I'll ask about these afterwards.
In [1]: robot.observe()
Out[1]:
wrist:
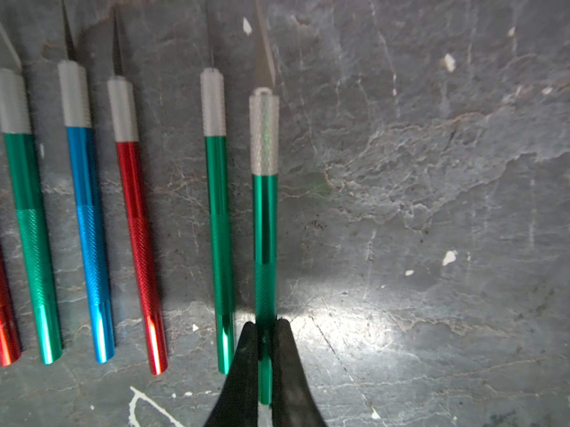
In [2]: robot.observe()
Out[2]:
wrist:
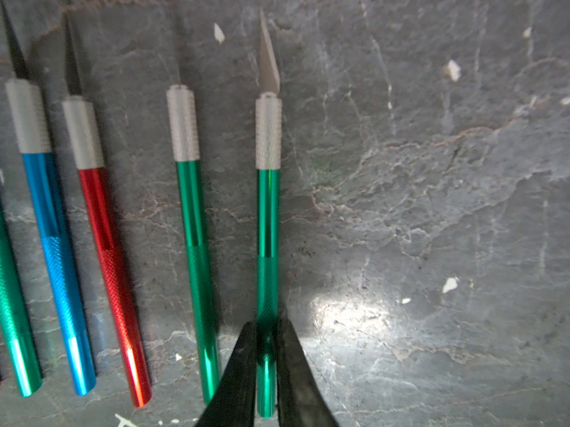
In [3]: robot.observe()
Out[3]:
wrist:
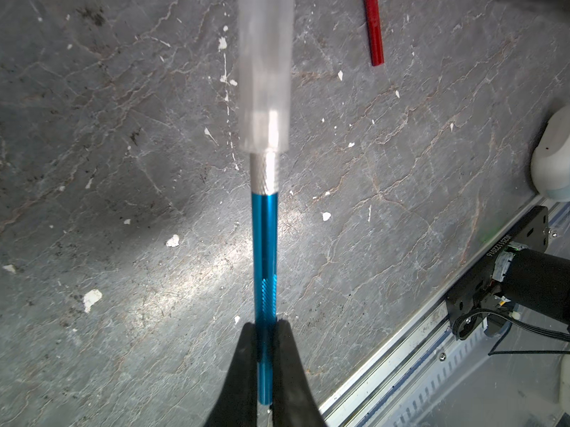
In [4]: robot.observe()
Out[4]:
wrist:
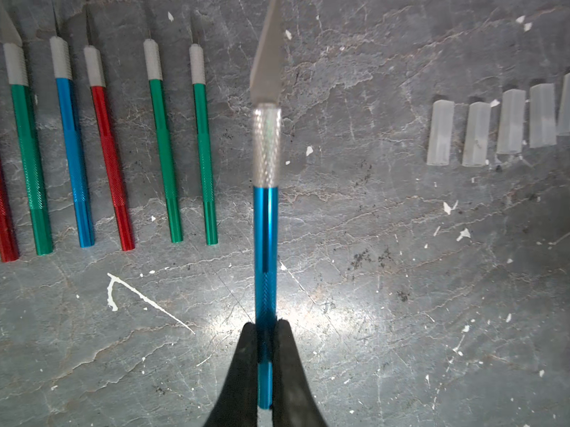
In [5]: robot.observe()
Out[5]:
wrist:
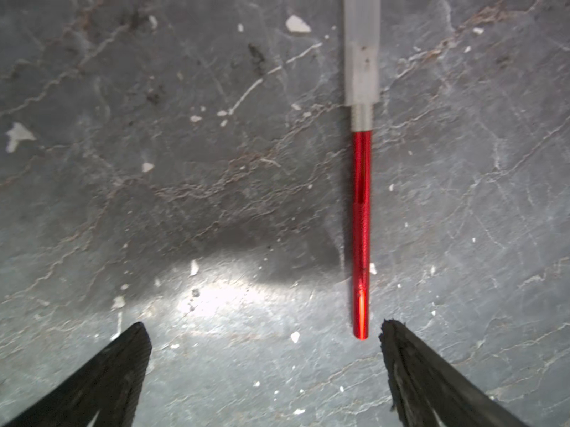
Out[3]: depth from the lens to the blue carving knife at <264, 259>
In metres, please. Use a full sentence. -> Along the camera's viewing axis, the blue carving knife at <264, 259> is 0.075 m out.
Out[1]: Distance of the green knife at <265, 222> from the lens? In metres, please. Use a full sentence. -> Along the camera's viewing axis, the green knife at <265, 222> is 0.088 m out.
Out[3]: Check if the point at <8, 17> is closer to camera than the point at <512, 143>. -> Yes.
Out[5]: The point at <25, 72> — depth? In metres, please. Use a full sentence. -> Looking through the camera, the point at <25, 72> is about 0.075 m away.
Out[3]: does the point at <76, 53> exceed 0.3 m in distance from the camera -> No.
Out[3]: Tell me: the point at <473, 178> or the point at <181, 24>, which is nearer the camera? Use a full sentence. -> Between the point at <473, 178> and the point at <181, 24>, the one closer to the camera is the point at <181, 24>.
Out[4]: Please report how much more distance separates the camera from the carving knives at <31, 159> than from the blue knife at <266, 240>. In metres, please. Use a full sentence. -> The depth of the carving knives at <31, 159> exceeds that of the blue knife at <266, 240> by 0.050 m.
